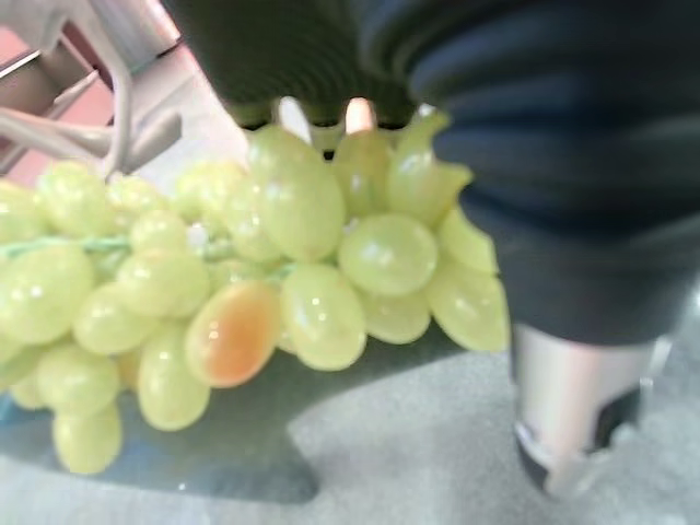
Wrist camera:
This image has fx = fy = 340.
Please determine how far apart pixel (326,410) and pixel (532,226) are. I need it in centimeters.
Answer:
Around 11.7cm
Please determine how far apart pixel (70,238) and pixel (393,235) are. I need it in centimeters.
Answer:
Around 11.8cm
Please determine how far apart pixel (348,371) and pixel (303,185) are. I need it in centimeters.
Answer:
Around 9.0cm
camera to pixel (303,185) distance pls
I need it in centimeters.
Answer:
Around 8.6cm
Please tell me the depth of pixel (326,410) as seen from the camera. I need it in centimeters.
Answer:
Around 14.3cm
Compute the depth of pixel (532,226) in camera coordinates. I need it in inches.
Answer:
Around 2.0in
